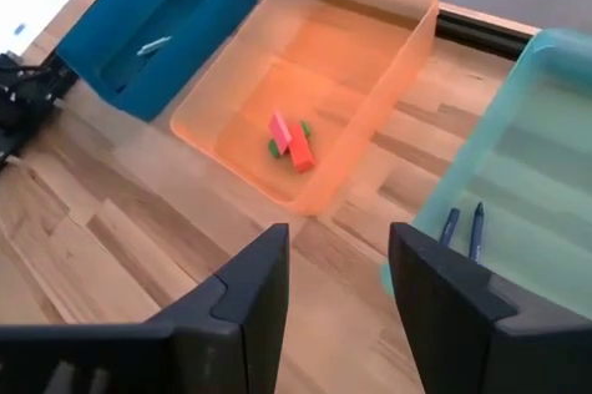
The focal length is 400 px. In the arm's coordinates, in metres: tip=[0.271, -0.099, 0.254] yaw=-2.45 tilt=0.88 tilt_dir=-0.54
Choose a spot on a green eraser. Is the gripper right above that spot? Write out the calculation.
Green eraser: at (305, 130)
Going straight down, the gripper lands at: (439, 326)
Offset right in the picture ≈ -0.112 m
Offset up in the picture ≈ 0.205 m
Picture right, in the arm's axes = (cos(yaw), sin(yaw)) = (cos(-2.45), sin(-2.45)) = (-0.770, -0.638)
Picture up, in the arm's axes = (-sin(yaw), cos(yaw)) = (0.638, -0.770)
Move = offset right × picture right + offset up × picture up = -0.112 × (-0.770, -0.638) + 0.205 × (0.638, -0.770) = (0.217, -0.086) m
Goal = tip + move = (0.271, -0.099) + (0.217, -0.086) = (0.488, -0.185) m
Distance to move = √(0.217² + (-0.086)²) = 0.233 m
Lined up (within 0.02 m)? 0.233 ≥ 0.02, so no
